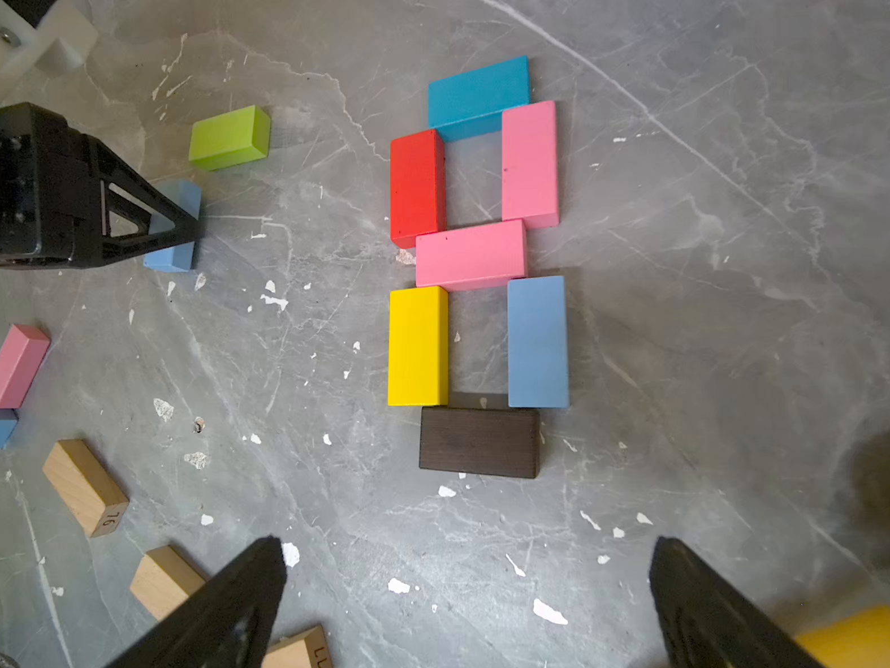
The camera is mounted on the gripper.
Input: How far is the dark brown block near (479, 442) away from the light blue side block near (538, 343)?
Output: 5.3 centimeters.
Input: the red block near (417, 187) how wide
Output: 3.2 centimeters.
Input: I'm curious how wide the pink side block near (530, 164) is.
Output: 2.9 centimeters.
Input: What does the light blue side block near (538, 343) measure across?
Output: 2.8 centimeters.
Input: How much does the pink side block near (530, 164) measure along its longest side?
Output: 6.2 centimeters.
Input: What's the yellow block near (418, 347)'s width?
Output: 3.3 centimeters.
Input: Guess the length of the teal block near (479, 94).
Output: 5.9 centimeters.
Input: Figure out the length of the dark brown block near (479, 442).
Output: 5.9 centimeters.
